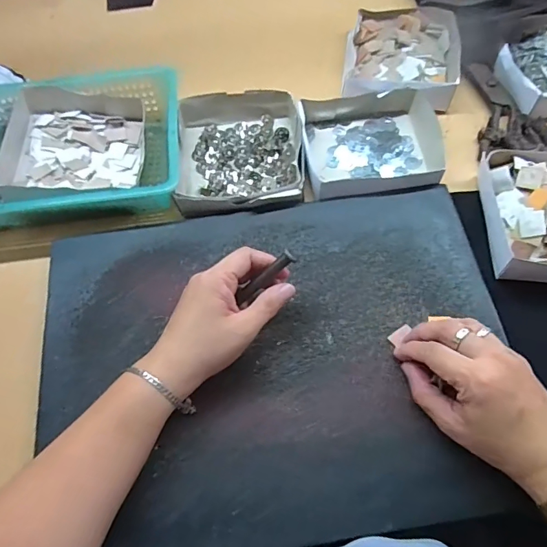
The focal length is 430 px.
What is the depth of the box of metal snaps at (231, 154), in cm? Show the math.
Endpoints: (179, 156), (303, 156)
Physical size ≈ 13.8 cm
Size in pixels = 303 − 179 = 124 px
Depth = focal length × physical size ÷ size in pixels = 430 × 13.8 ÷ 124 = 47.9 cm
